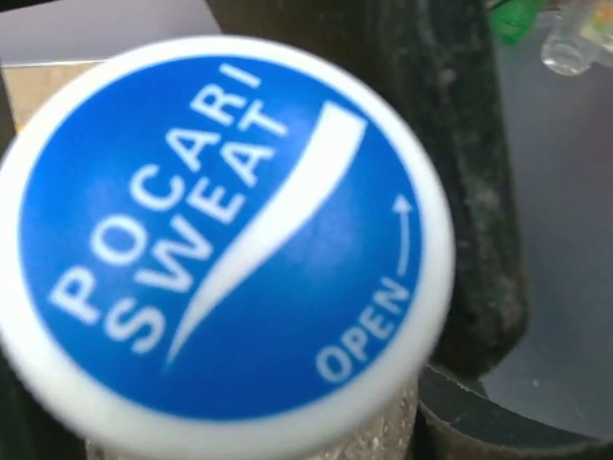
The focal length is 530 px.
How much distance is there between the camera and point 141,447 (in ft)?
0.109

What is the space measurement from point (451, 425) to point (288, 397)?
5.3 centimetres

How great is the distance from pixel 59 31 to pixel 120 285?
26.93 inches

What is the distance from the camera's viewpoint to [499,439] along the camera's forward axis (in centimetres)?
6.7

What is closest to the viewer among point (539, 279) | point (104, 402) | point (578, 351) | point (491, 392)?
point (104, 402)

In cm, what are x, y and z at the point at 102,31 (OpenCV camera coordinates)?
(-25.0, -24.3, 62.3)

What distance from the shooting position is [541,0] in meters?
0.694

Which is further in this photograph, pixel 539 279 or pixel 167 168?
pixel 539 279

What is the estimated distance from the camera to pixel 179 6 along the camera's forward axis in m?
0.639

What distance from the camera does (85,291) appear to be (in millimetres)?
34

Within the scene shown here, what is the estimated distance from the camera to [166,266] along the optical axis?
0.036m

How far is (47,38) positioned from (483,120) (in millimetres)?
690

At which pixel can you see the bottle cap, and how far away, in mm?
(219, 249), 36 mm

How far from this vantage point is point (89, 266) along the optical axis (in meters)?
0.035

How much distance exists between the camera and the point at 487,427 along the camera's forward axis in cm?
7.3

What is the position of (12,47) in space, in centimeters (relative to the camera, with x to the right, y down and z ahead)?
(-35.3, -21.9, 60.2)

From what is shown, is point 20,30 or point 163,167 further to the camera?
point 20,30

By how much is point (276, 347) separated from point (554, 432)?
0.178 feet
